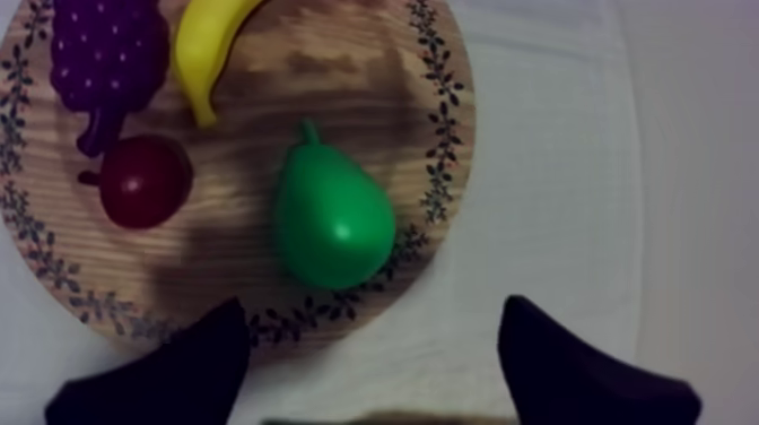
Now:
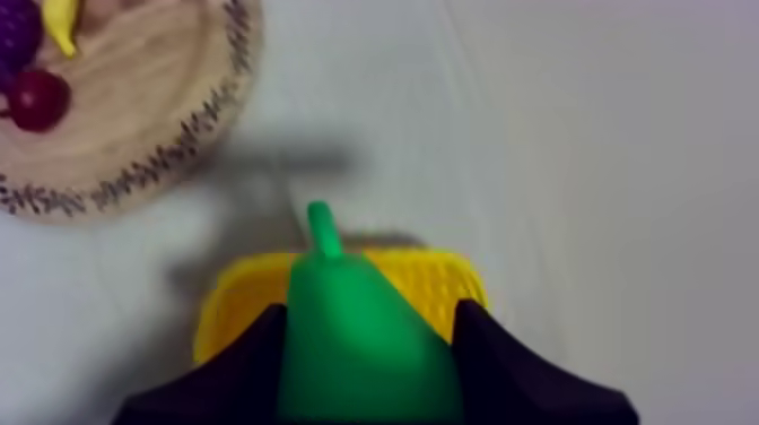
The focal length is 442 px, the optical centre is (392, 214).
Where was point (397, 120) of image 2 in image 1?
[566, 304]
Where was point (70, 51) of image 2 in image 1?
[209, 117]
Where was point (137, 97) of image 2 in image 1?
hidden
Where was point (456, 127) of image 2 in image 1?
[612, 315]
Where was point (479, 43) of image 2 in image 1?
[660, 229]
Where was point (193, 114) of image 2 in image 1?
hidden
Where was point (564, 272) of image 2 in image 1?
out of view
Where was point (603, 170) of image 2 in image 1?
[728, 397]
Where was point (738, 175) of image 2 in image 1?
out of view
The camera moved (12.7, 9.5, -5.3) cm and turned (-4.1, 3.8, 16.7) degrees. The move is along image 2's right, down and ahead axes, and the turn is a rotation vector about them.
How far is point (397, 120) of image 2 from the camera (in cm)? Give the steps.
In image 1: (566, 304)
Lens distortion: too large to triangulate
Depth ≈ 39.9 cm
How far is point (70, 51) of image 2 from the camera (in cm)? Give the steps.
In image 1: (209, 117)
Lens distortion: too large to triangulate
Depth ≈ 25.6 cm
